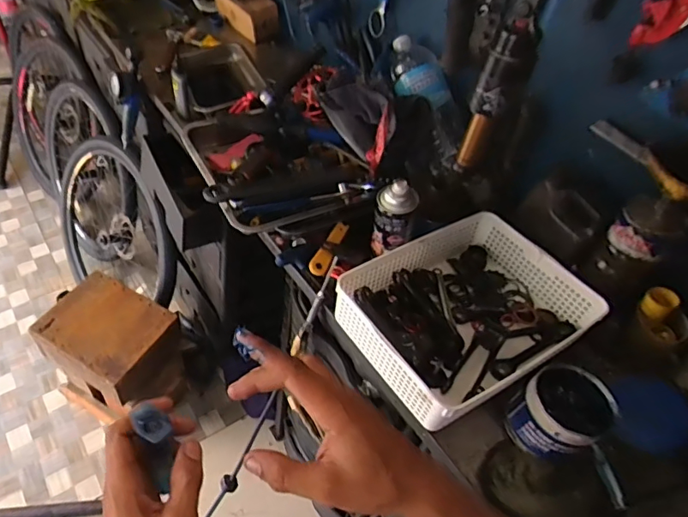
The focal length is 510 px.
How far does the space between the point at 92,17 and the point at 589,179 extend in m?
1.296

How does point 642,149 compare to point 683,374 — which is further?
point 683,374

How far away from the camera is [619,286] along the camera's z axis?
0.801 m

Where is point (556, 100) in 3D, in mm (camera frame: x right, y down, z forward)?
(321, -243, 854)

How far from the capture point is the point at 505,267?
89.9 centimetres

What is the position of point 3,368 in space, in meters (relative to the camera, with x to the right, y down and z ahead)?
(-1.133, 0.365, 1.527)

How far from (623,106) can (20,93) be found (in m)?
2.186

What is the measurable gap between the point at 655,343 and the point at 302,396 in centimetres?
66.0

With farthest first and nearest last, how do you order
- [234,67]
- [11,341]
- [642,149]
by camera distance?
[11,341] > [234,67] > [642,149]

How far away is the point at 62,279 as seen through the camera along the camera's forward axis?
1789 mm

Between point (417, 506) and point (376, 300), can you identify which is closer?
point (417, 506)

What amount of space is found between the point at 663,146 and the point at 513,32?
0.308 metres

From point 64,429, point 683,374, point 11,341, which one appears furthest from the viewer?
point 11,341

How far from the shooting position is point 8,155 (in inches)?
85.54

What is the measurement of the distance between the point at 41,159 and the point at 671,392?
2.254 m

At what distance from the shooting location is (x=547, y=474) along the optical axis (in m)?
0.678

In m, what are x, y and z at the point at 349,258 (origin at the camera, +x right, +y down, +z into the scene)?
(0.004, 0.001, 0.866)

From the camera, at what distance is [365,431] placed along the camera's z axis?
1.155 ft

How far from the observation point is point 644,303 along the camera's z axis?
80.1 centimetres

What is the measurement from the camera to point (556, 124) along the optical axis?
86.7cm

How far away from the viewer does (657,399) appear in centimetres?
78.3

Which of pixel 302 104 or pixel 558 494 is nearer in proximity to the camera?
pixel 558 494

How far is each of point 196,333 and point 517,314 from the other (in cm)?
117.4
